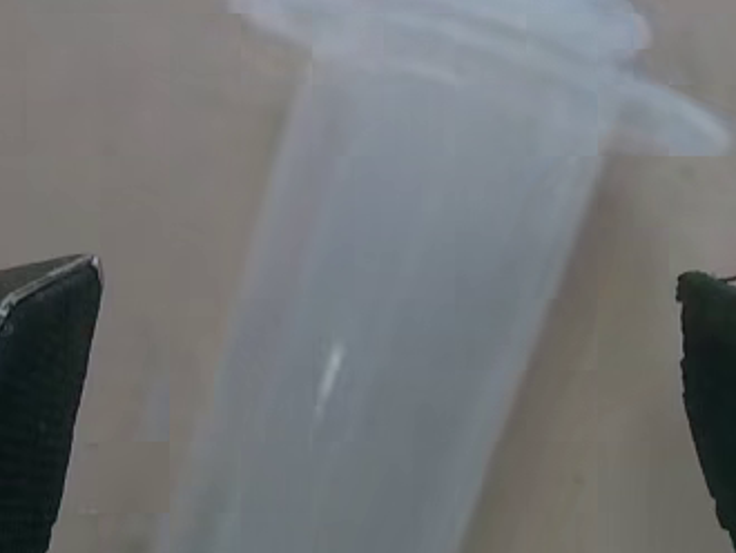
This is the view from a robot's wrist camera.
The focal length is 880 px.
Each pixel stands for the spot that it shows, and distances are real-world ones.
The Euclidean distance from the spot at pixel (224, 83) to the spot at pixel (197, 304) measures 3 cm.
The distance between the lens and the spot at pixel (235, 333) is 12 cm.
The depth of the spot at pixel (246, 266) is 13 cm.
